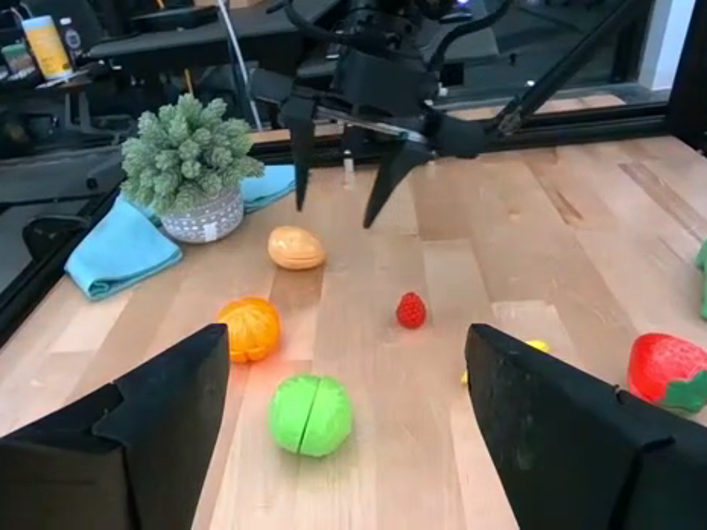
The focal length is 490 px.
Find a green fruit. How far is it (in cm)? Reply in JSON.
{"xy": [309, 413], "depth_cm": 28.3}
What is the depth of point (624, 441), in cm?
6.0
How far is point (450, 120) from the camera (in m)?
0.375
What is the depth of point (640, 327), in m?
0.349
